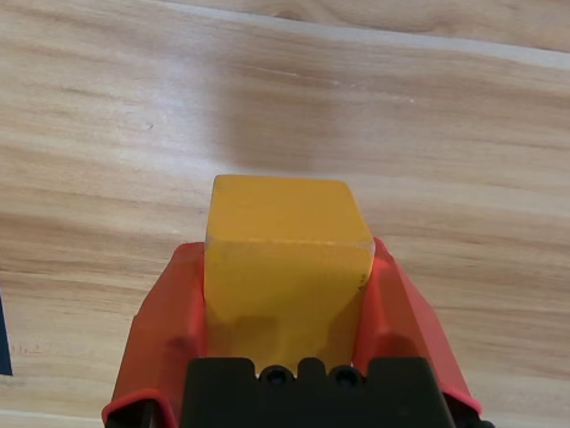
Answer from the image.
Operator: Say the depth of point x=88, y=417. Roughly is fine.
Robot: approx. 26 cm
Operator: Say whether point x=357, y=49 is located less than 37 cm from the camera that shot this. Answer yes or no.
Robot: yes
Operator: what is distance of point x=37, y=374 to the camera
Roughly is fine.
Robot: approx. 24 cm
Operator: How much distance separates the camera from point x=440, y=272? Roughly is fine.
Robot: approx. 22 cm
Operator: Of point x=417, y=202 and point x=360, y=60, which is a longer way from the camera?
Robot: point x=417, y=202
